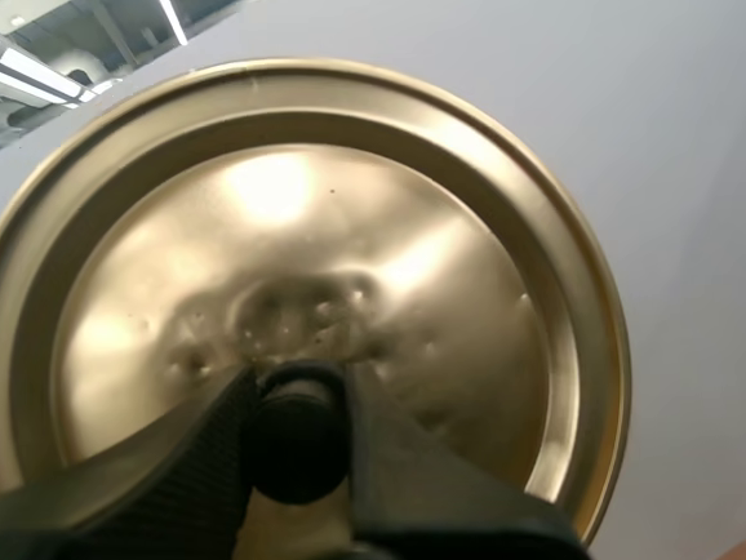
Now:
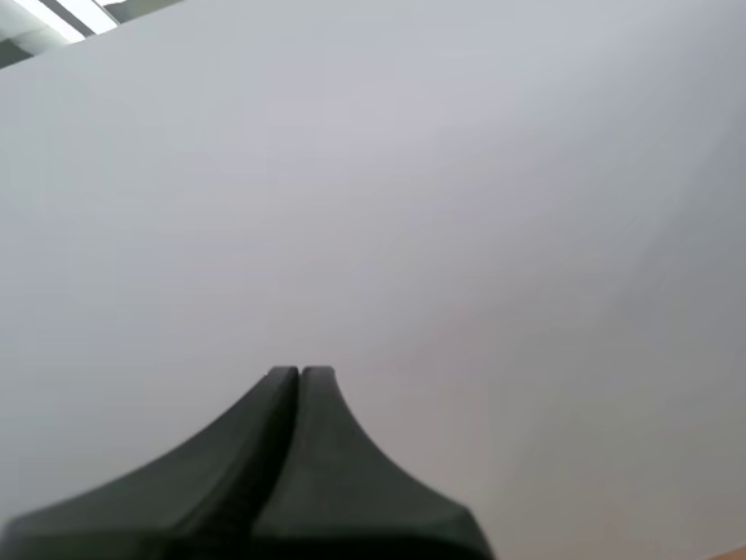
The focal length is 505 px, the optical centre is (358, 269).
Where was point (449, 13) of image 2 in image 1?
[429, 72]
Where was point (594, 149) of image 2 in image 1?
[605, 202]
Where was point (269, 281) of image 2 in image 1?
hidden
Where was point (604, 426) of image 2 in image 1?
[636, 473]
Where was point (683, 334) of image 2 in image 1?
[700, 369]
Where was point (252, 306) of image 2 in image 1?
hidden
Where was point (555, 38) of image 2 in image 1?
[554, 82]
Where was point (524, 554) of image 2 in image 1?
out of view
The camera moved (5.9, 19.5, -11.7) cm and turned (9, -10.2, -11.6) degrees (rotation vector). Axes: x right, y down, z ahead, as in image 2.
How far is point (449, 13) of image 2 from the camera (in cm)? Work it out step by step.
Same point in image 1: (429, 72)
Lens distortion: small
With the camera's turn undone = (429, 72) rotated by (-9, 10.2, 11.6) degrees = (549, 179)
Parallax in y = 179 - 13 = 166 px
Pixels from centre = 179 - 269 = -90 px
Depth = (focal length * move down - pixels from centre * move ahead) / parallax = (505 * 19.5 - (-90) * (-11.7)) / 166 = (9847.5 - 1053) / 166 = 8794.5 / 166 = 53.0 cm
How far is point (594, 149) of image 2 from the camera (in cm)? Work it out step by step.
Same point in image 1: (605, 202)
Lens distortion: small
With the camera's turn undone = (605, 202) rotated by (-9, 10.2, 11.6) degrees = (729, 345)
Parallax in y = 345 - 149 = 196 px
Pixels from centre = 345 - 269 = 76 px
Depth = (focal length * move down - pixels from centre * move ahead) / parallax = (505 * 19.5 - 76 * (-11.7)) / 196 = (9847.5 - (-889.2)) / 196 = 10736.7 / 196 = 54.8 cm
